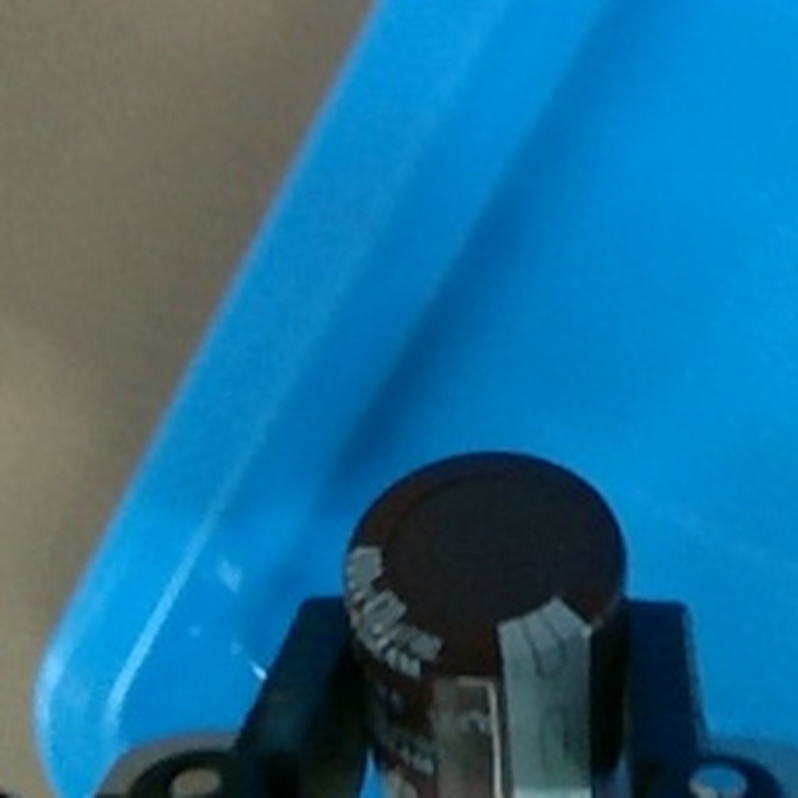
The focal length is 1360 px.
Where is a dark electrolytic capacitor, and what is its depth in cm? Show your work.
Pixel: (484, 673)
Opposite edges: (365, 680), (617, 680)
Size in pixels = 617 - 365 = 252 px
Actual size ≈ 2.5 cm
Depth = focal length · actual size / size in pixels = 1360 · 2.5 / 252 = 13.5 cm
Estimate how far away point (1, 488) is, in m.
0.230
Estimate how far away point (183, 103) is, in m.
0.201
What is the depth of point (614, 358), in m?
0.204
